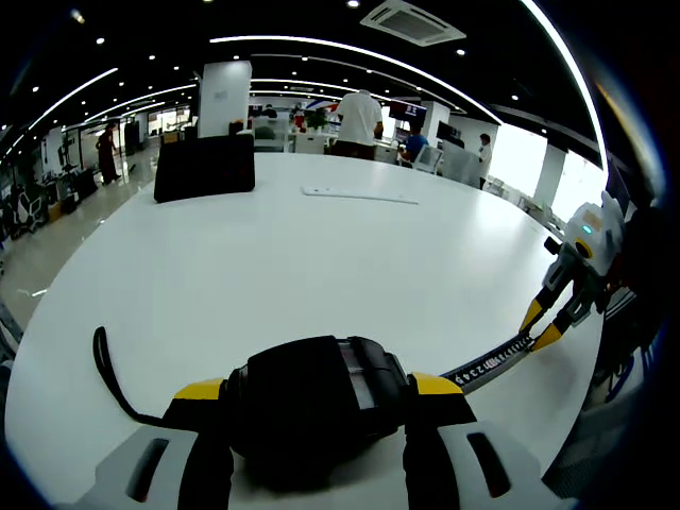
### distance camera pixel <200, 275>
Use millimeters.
Around 214 mm.

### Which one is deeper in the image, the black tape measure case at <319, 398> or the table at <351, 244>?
The table.

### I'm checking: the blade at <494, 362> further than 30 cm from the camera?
No.

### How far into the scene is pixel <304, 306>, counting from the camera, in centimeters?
Around 20.4 cm.

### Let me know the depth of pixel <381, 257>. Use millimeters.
Around 289 mm.

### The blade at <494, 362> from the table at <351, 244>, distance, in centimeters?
Around 23.0 cm.

